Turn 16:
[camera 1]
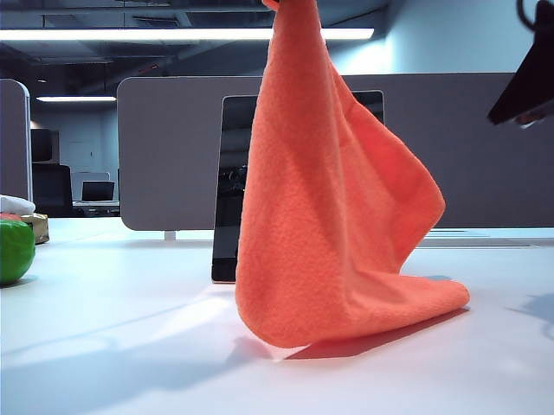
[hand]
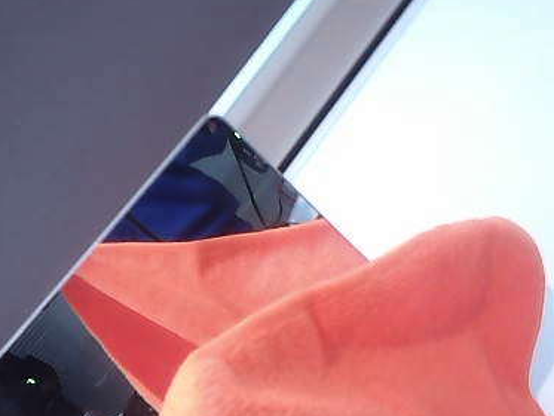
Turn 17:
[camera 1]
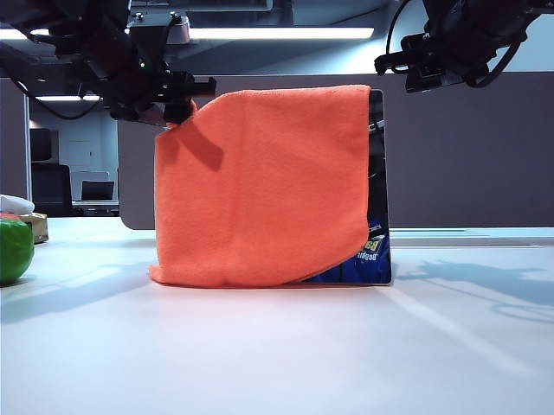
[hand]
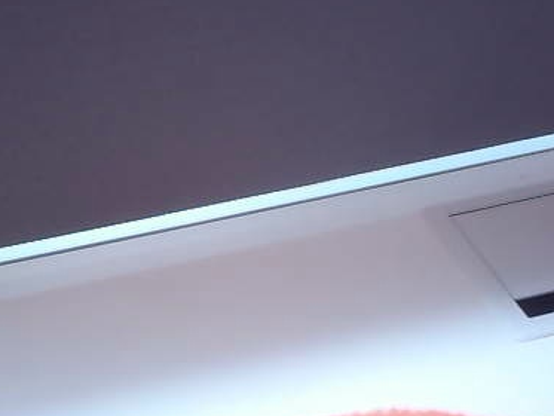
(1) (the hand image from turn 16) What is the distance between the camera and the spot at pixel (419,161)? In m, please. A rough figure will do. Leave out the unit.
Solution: 0.50
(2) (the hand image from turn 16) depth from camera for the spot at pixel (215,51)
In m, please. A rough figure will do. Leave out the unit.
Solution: 0.65
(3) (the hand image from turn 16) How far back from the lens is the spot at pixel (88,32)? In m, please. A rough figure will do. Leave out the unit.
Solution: 0.57
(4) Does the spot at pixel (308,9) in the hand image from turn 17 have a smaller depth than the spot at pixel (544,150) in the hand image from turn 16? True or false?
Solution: true
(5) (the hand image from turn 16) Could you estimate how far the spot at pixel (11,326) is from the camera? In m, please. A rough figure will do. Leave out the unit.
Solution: 0.57
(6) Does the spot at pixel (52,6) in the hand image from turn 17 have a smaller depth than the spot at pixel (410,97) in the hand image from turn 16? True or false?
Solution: true
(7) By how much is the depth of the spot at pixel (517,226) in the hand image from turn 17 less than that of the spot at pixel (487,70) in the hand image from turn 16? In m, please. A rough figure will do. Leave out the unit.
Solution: 0.08
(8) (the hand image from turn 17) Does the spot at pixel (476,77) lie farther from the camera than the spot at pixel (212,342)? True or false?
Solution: true
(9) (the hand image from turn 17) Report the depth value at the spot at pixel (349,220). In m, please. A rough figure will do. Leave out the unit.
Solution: 0.45
